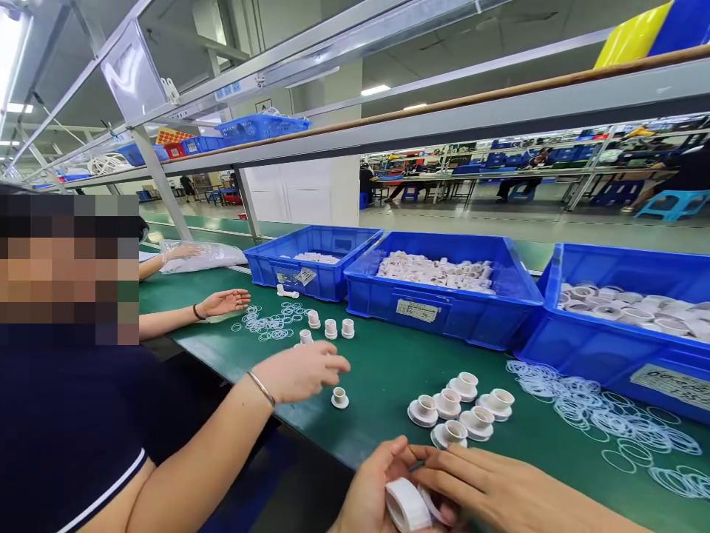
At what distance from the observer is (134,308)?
31.2cm

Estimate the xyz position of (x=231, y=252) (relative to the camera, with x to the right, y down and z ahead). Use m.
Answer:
(-0.557, -0.084, 0.953)

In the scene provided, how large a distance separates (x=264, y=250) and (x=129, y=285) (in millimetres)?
509

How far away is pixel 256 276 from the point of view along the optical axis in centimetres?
76.0

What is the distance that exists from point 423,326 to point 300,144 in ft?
2.158

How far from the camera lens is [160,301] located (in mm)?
663

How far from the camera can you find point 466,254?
950 mm

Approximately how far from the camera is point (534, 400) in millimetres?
478

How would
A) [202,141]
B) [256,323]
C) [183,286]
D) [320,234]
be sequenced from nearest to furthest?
[256,323] → [202,141] → [183,286] → [320,234]

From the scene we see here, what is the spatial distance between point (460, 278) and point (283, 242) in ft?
2.102

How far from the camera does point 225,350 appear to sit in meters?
0.504

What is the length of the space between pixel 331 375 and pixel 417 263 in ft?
2.136

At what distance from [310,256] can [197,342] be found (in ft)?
2.033

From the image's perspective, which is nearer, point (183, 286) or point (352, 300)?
point (352, 300)

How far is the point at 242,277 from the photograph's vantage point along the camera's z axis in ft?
2.954

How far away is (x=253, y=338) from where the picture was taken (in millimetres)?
551

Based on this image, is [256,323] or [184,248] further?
[184,248]

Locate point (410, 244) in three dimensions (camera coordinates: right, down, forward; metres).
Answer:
(0.202, -0.115, 0.989)

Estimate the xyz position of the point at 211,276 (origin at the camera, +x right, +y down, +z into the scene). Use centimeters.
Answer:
(-62.0, 6.2, 89.3)

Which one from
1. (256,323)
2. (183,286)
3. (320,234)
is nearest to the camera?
(256,323)

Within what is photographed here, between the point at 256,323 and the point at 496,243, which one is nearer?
the point at 256,323

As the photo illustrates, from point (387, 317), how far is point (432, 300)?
13.5 centimetres

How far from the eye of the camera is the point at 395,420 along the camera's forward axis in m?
0.410
